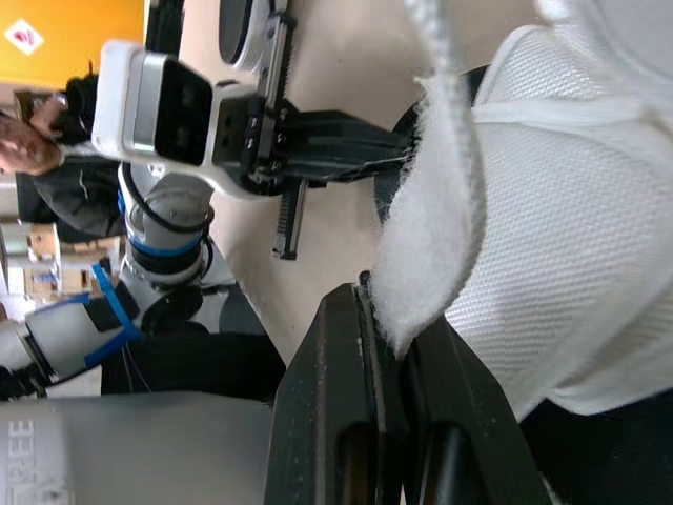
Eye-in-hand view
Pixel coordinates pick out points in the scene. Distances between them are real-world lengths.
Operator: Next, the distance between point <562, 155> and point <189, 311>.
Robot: About 35.4 centimetres.
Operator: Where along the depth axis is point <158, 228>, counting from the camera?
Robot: About 31.1 centimetres.
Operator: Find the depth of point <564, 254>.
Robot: About 12.0 centimetres.
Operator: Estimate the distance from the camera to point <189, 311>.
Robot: About 39.9 centimetres.
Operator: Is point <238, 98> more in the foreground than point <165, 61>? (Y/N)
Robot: N.
